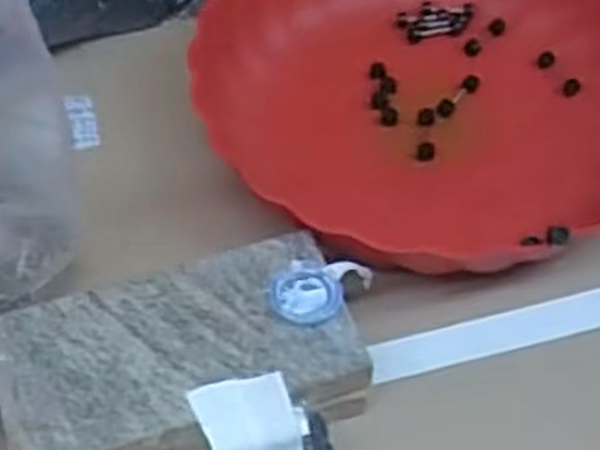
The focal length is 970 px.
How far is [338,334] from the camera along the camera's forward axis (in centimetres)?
40.4

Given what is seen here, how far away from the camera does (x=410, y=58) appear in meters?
0.553

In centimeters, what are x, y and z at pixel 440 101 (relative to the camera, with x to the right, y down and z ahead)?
(7.5, -6.5, 53.0)

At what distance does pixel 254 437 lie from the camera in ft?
1.235

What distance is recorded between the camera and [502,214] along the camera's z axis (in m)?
0.468

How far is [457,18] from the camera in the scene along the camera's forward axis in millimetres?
570

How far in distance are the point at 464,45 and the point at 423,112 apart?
60 millimetres

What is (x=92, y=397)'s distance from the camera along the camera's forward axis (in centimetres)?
38.3

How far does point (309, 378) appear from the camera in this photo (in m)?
0.394

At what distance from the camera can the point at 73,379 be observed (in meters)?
0.388

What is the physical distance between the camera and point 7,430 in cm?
37.3

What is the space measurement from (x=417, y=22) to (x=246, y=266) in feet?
0.697

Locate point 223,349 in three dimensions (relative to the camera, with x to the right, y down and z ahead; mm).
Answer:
(-32, 52, 399)

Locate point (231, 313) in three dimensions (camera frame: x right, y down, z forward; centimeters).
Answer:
(-3.0, 3.8, 40.9)

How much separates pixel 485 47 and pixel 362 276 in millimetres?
197
